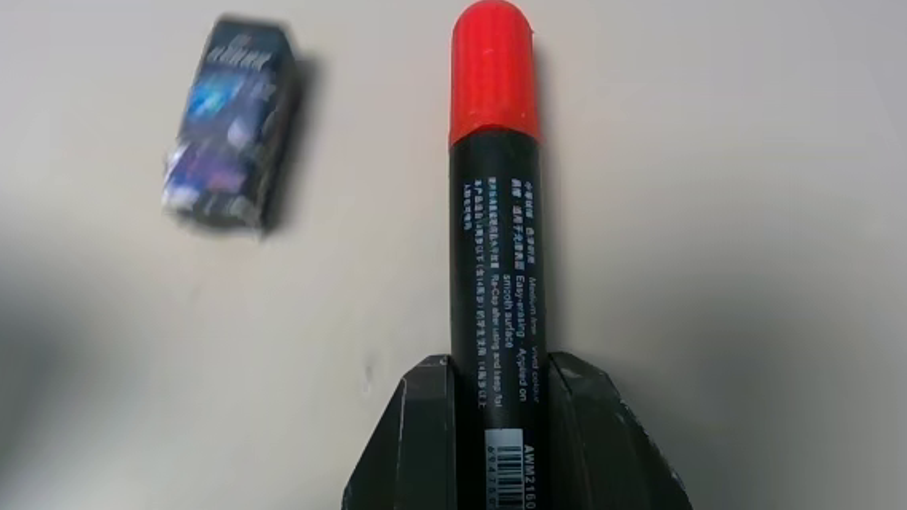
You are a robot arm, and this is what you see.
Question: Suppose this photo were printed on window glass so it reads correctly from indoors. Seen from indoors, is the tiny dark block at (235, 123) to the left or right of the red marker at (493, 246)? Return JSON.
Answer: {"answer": "left"}

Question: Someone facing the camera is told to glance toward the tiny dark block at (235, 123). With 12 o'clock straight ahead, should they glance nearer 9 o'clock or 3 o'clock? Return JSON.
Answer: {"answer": "3 o'clock"}

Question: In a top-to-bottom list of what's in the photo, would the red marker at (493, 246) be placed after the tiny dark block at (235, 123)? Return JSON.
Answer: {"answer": "yes"}

